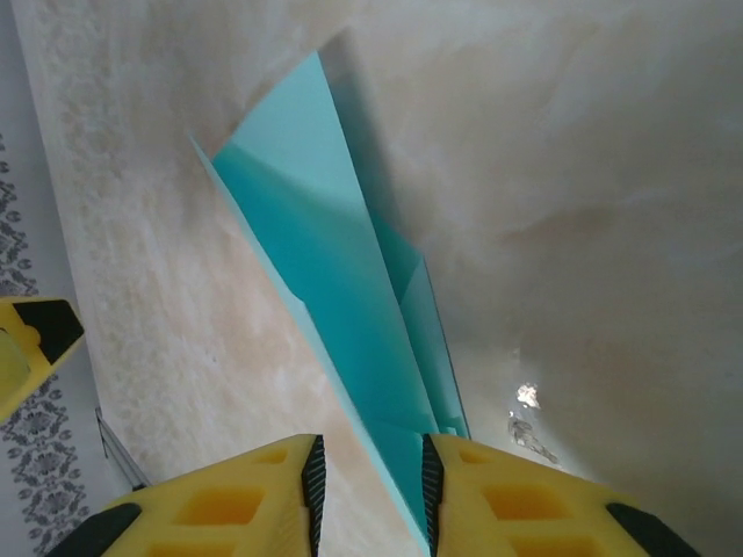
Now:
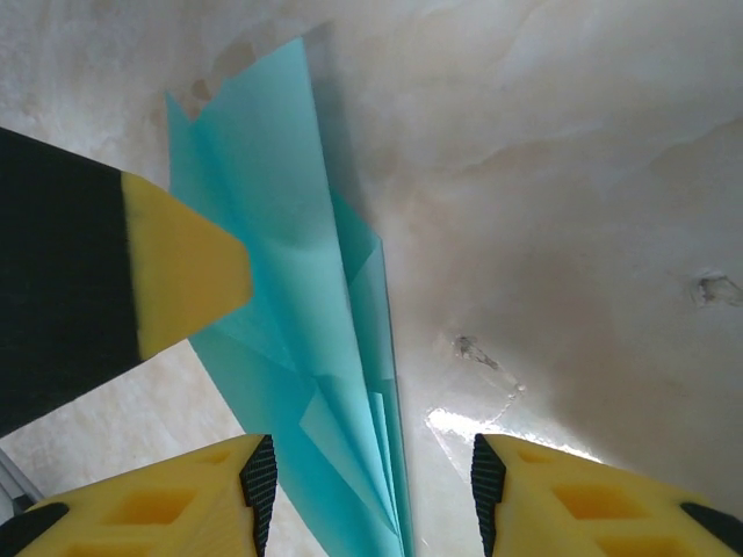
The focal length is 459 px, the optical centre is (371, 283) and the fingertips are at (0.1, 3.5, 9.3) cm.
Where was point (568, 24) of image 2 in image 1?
[625, 66]
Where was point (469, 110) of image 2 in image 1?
[509, 164]
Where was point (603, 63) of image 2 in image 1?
[674, 116]
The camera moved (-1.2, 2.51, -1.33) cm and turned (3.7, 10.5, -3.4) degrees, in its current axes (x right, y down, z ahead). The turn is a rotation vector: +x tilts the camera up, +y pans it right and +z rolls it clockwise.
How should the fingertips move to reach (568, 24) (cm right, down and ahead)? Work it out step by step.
In image 1: (625, 66)
Lens distortion: small
Without the rotation = (625, 66) rotated by (-3.7, -10.5, 3.4) degrees = (529, 128)
Parallax in y = 128 - 24 = 104 px
Pixels from centre = 128 - 283 = -155 px
Depth = (focal length * move down - pixels from centre * move ahead) / parallax = (459 * 2.51 - (-155) * (-1.33)) / 104 = (1152.09 - 206.15) / 104 = 945.94 / 104 = 9.1 cm
Right of the camera = (x - centre x) * depth / focal length = (568 - 371) * 9.1 / 459 = 3.9 cm
Down from the camera = (y - centre y) * depth / focal length = (24 - 283) * 9.1 / 459 = -5.1 cm
From the fingertips = (right, down, depth) - fingertips = (3.9, -5.1, 9.1) - (0.1, 3.5, 9.3) = (3.8, -8.6, -0.2) cm
Would the fingertips close on that exact spot? no
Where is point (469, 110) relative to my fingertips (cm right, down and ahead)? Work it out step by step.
In image 1: (509, 164)
Lens distortion: small
Without the rotation = (509, 164) rotated by (-3.7, -10.5, 3.4) degrees = (425, 205)
Parallax in y = 205 - 110 = 95 px
Pixels from centre = 205 - 283 = -78 px
Depth = (focal length * move down - pixels from centre * move ahead) / parallax = (459 * 2.51 - (-78) * (-1.33)) / 95 = (1152.09 - 103.74) / 95 = 1048.35 / 95 = 11.0 cm
Right of the camera = (x - centre x) * depth / focal length = (469 - 371) * 11.0 / 459 = 2.3 cm
Down from the camera = (y - centre y) * depth / focal length = (110 - 283) * 11.0 / 459 = -4.1 cm
From the fingertips = (right, down, depth) - fingertips = (2.3, -4.1, 11.0) - (0.1, 3.5, 9.3) = (2.2, -7.6, 1.7) cm
Would the fingertips close on that exact spot? no
